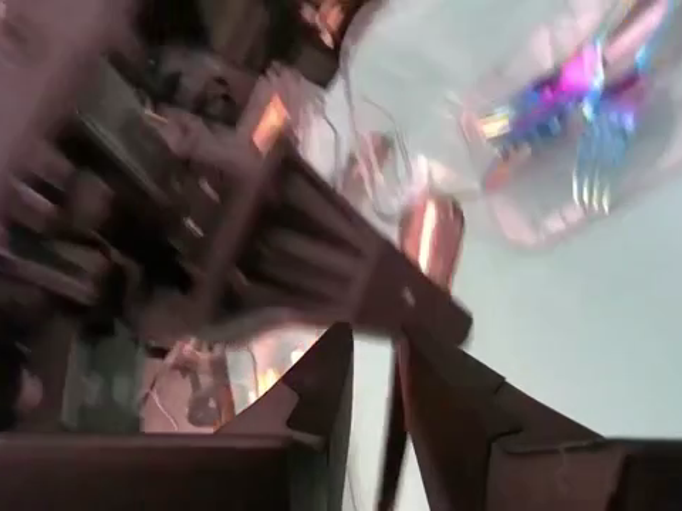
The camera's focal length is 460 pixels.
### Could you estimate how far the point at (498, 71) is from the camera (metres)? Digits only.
0.338

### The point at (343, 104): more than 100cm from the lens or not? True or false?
False

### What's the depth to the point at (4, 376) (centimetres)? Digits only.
10.4

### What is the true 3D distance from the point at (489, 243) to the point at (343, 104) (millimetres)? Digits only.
263

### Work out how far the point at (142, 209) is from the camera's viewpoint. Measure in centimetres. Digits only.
10.3

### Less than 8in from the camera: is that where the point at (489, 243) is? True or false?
False

